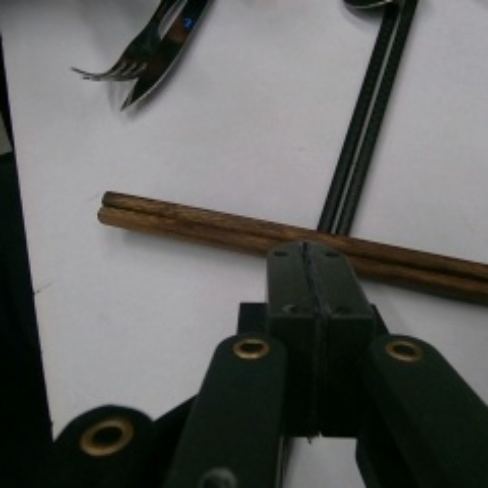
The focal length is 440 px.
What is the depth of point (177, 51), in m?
0.229
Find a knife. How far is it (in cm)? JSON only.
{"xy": [184, 25], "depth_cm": 24.4}
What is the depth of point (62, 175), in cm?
20.0
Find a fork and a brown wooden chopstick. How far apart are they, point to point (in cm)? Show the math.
Fork: at (127, 68), depth ≈ 23.1 cm
Brown wooden chopstick: at (448, 277), depth ≈ 13.5 cm
Gap across the image ≈ 16.3 cm
Depth gap = 23.1 - 13.5 = 9.6 cm
Straight-line distance = √(gap across the image² + depth gap²) = √(16.3² + 9.6²) = 18.9 cm
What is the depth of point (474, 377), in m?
0.123
